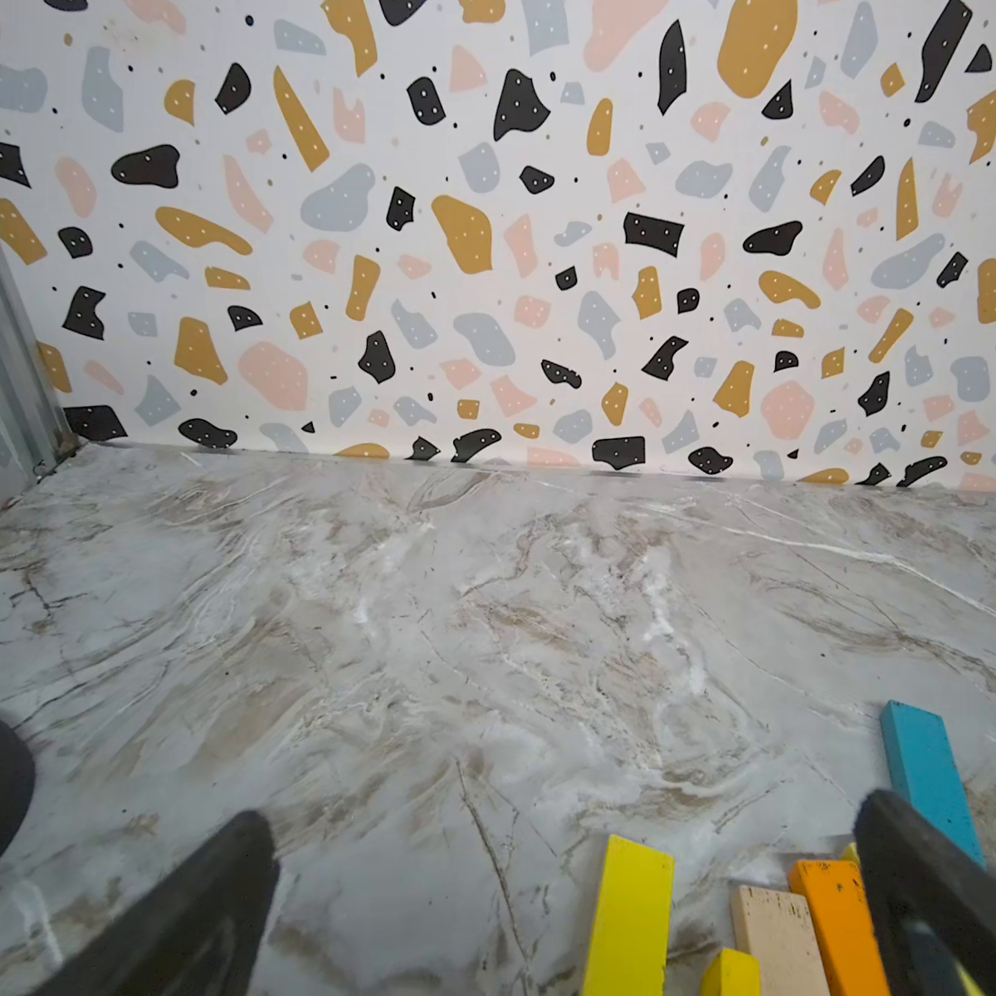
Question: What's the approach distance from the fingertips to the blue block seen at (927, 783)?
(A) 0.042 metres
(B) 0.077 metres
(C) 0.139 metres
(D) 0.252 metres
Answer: (C)

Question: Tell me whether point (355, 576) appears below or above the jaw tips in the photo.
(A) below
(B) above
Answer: (B)

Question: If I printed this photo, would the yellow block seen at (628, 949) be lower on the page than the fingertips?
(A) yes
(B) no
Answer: (A)

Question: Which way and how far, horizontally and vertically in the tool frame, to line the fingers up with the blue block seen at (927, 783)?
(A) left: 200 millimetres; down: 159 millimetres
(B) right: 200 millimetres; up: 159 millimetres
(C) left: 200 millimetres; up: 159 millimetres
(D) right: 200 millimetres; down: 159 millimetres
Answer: (D)

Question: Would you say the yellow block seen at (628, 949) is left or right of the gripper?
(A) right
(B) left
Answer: (A)

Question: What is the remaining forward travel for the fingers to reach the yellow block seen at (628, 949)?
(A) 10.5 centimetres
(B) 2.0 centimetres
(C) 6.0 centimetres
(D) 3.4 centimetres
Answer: (C)

